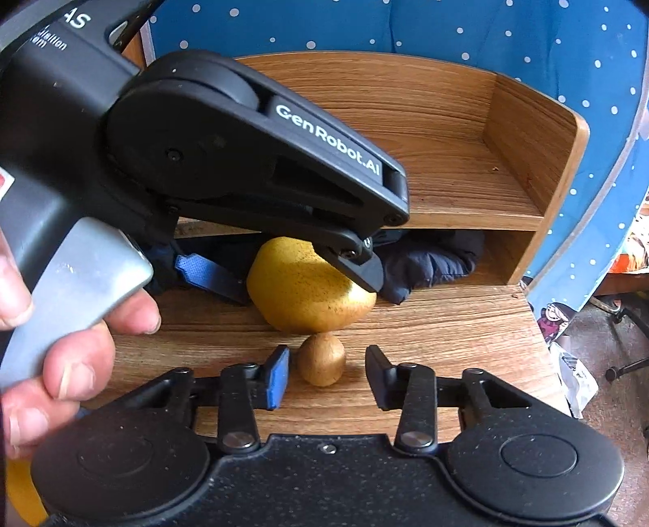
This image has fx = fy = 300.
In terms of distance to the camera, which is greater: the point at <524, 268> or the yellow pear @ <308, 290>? the point at <524, 268>
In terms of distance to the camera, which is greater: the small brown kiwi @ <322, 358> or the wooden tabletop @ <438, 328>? the wooden tabletop
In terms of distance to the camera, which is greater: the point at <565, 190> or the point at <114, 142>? the point at <565, 190>
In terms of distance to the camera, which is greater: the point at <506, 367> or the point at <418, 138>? the point at <418, 138>
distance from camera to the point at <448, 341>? 7.0 inches
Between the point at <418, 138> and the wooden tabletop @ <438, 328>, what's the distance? 5.7 inches
